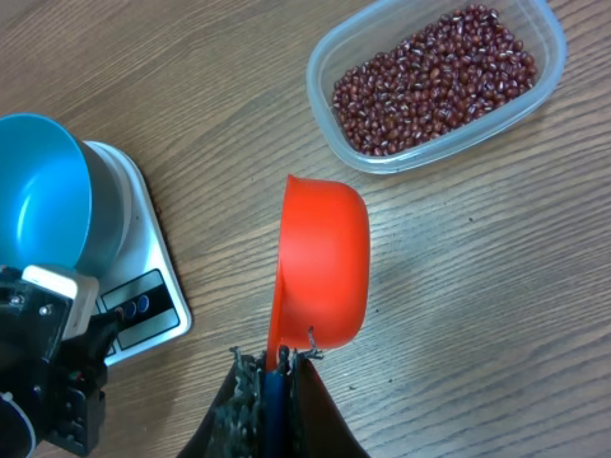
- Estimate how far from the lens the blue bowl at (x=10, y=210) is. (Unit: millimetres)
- About 377 millimetres
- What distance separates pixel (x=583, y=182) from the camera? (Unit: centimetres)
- About 31.3 centimetres
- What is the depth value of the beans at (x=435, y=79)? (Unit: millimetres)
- About 304 millimetres
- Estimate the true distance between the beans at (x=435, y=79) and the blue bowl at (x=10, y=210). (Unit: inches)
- About 15.4 inches
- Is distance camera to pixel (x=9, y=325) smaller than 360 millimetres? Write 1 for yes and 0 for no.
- 1
